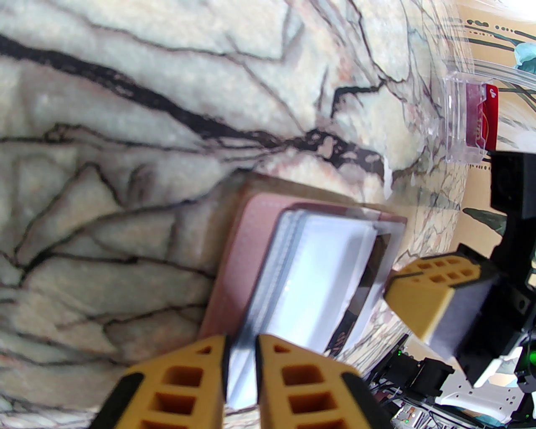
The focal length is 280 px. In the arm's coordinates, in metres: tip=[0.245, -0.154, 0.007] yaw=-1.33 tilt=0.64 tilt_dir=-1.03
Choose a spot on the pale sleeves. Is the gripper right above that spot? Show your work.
Pale sleeves: pixel (318, 272)
Going straight down, the gripper lands at: (228, 334)
Error right in the image ≈ 0.038 m
Error up in the image ≈ 0.016 m
Image right, in the arm's axes = (cos(yaw), sin(yaw)) = (cos(-1.33), sin(-1.33)) = (0.238, -0.971)
Image up, in the arm's axes = (-sin(yaw), cos(yaw)) = (0.971, 0.238)
Move = error right * image right + error up * image up = 0.038 * (0.238, -0.971) + 0.016 * (0.971, 0.238) = (0.025, -0.033) m
Target = tip + move = (0.245, -0.154) + (0.025, -0.033) = (0.270, -0.187) m
Length of the move = sqrt(0.025^2 + (-0.033)^2) = 0.041 m
Lined up (within 0.02 m)? 0.041 >= 0.02, so no
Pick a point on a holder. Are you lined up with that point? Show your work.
Holder: pixel (246, 251)
Going straight down, the gripper lands at: (228, 334)
Error right in the image ≈ 0.005 m
Error up in the image ≈ 0.033 m
Image right, in the arm's axes = (cos(yaw), sin(yaw)) = (cos(-1.33), sin(-1.33)) = (0.238, -0.971)
Image up, in the arm's axes = (-sin(yaw), cos(yaw)) = (0.971, 0.238)
Move = error right * image right + error up * image up = 0.005 * (0.238, -0.971) + 0.033 * (0.971, 0.238) = (0.033, 0.003) m
Target = tip + move = (0.245, -0.154) + (0.033, 0.003) = (0.278, -0.151) m
Length of the move = sqrt(0.033^2 + 0.003^2) = 0.033 m
Lined up (within 0.02 m)? 0.033 >= 0.02, so no
